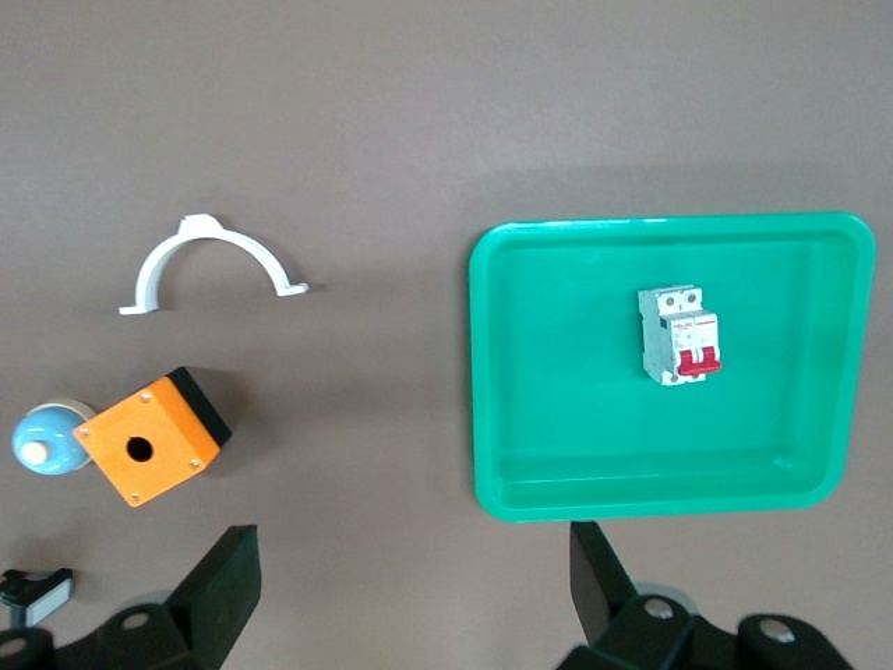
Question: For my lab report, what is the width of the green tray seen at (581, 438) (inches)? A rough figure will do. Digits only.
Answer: 13

